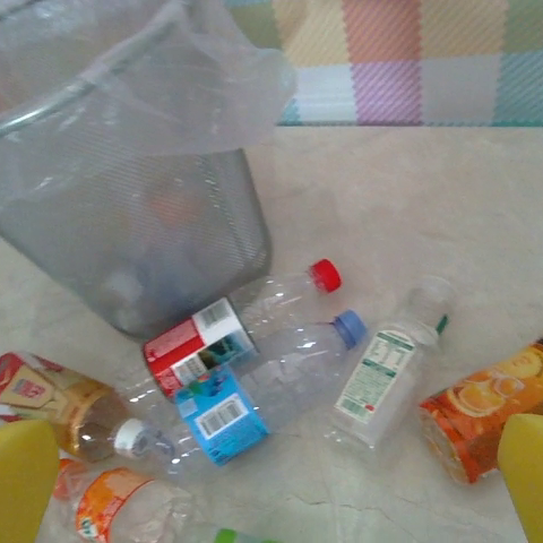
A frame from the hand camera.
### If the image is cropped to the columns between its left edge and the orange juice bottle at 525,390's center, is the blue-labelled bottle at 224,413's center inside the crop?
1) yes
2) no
1) yes

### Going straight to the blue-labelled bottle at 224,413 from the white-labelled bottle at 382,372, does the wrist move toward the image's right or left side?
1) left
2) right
1) left

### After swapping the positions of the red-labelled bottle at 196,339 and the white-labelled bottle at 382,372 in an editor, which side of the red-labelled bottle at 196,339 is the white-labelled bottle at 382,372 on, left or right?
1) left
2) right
1) left

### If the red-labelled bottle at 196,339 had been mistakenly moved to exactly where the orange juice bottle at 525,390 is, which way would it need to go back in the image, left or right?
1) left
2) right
1) left

